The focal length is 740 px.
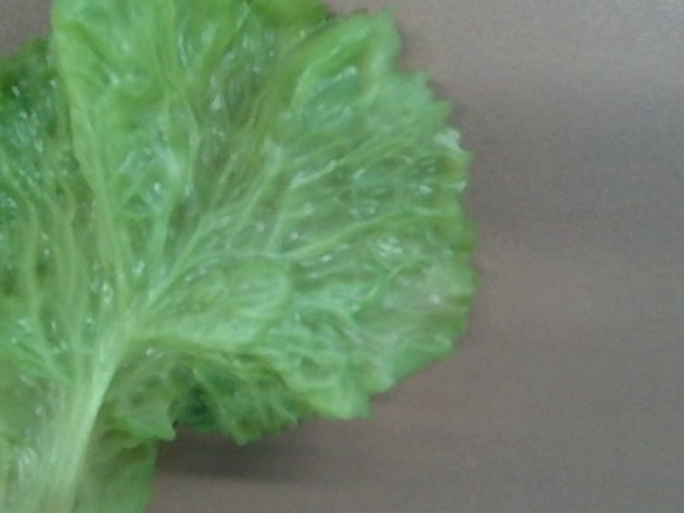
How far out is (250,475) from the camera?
0.644 feet

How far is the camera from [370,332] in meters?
0.165

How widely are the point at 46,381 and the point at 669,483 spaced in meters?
0.171

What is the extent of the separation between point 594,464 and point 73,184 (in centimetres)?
15.6

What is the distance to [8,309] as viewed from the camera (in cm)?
14.9

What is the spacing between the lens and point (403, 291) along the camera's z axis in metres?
0.166

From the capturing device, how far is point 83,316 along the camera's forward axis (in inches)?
5.89

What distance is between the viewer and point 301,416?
0.618 feet

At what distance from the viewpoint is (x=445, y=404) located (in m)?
0.195

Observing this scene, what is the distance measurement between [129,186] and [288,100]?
3.6 cm

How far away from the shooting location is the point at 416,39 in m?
0.160

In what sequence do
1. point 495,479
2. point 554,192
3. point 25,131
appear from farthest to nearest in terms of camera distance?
point 495,479 > point 554,192 > point 25,131

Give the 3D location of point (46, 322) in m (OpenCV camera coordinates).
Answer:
(-0.061, 0.014, 0.149)

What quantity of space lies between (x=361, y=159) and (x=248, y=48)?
0.032 meters

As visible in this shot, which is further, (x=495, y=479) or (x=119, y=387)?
(x=495, y=479)

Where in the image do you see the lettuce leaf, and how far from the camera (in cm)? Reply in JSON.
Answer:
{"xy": [175, 242], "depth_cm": 14.8}

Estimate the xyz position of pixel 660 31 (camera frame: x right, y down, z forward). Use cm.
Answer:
(6.8, -4.9, 16.6)

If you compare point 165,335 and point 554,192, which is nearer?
point 165,335
